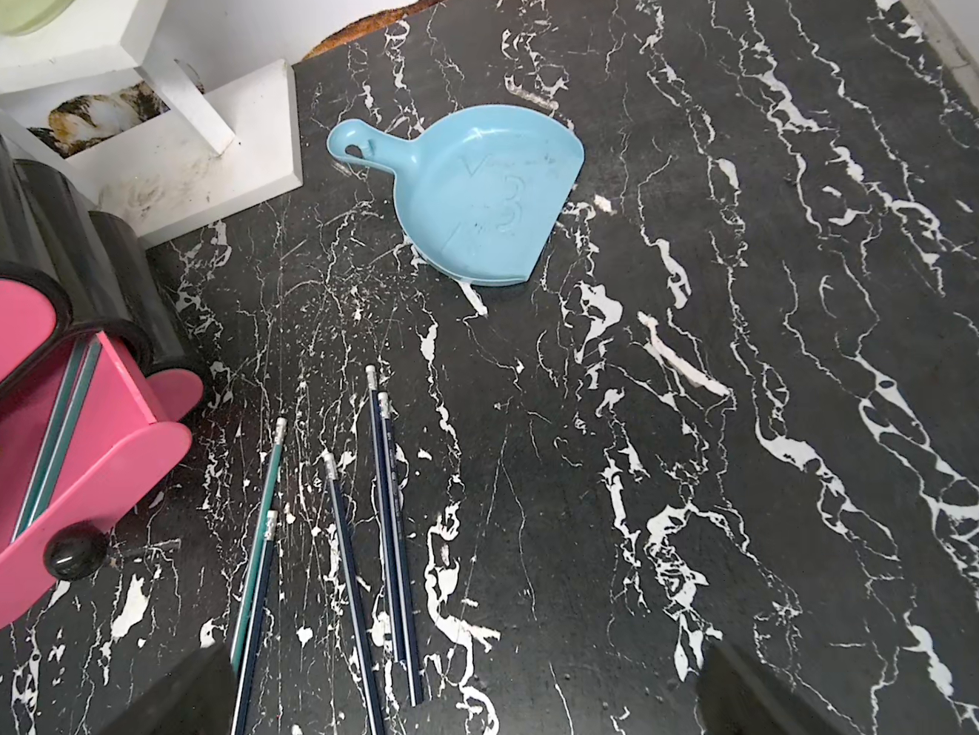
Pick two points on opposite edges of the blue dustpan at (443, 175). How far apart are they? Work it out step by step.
True size ≈ 12.3 cm
Opposite edges: (411, 243), (478, 105)
Size in the image = √((478 − 411)² + (243 − 105)²) = 153 px
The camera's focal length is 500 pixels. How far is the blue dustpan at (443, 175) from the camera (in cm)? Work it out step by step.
Depth = focal length × true size / size in the image = 500 × 12.3 / 153 = 40.2 cm
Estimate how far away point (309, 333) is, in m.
0.405
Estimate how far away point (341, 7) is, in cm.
51.7
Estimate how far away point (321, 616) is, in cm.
32.9
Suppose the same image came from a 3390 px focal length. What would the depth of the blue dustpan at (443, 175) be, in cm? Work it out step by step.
Depth = focal length × true size / size in the image = 3390 × 12.3 / 153 = 272.5 cm
